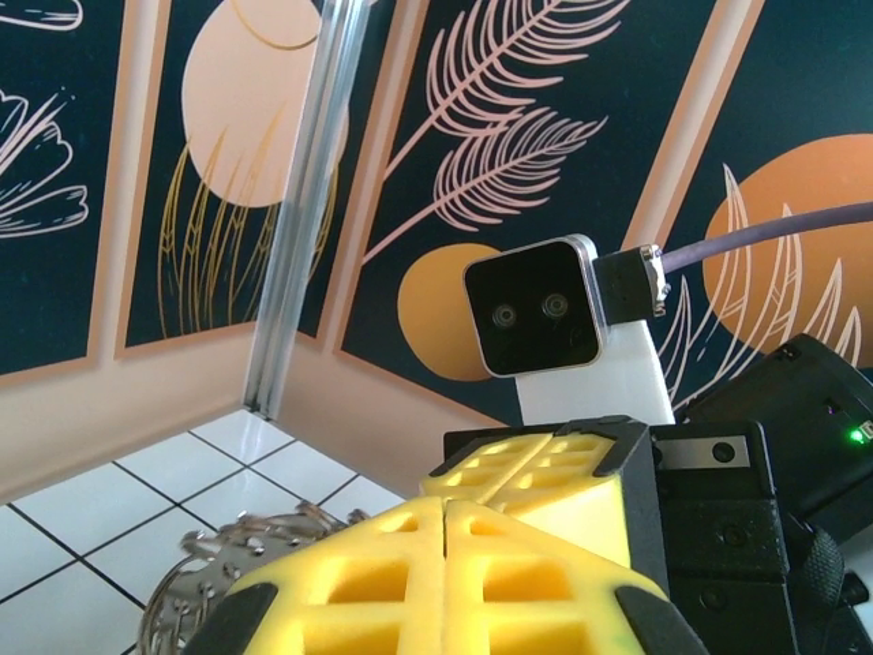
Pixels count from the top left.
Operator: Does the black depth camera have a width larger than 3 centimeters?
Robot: Yep
